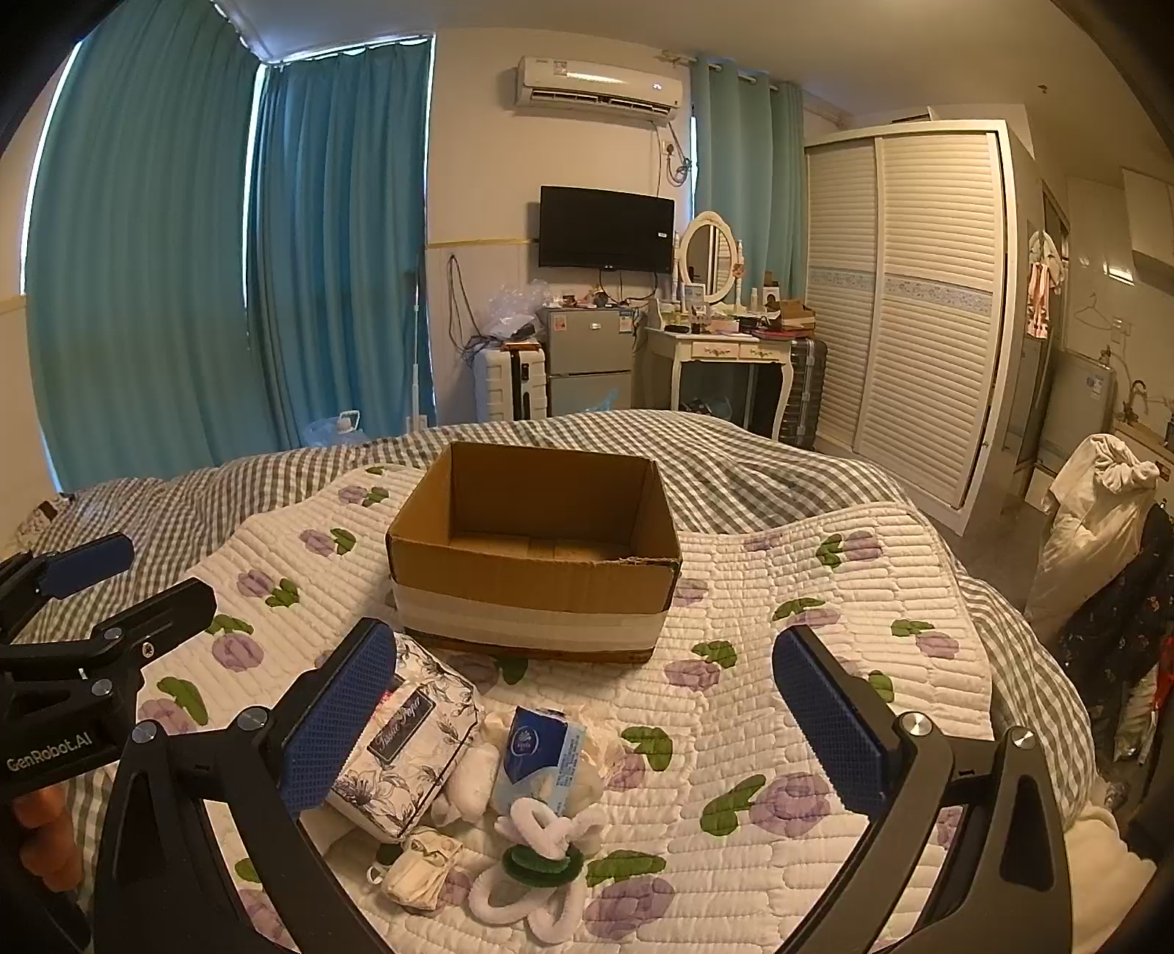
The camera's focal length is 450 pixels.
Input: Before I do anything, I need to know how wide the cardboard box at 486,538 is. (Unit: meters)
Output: 0.207 m
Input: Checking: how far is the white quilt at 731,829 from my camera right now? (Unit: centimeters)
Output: 17.7 cm
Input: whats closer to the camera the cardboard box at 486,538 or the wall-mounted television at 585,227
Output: the cardboard box
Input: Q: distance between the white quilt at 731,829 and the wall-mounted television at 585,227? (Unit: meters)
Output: 2.322 m
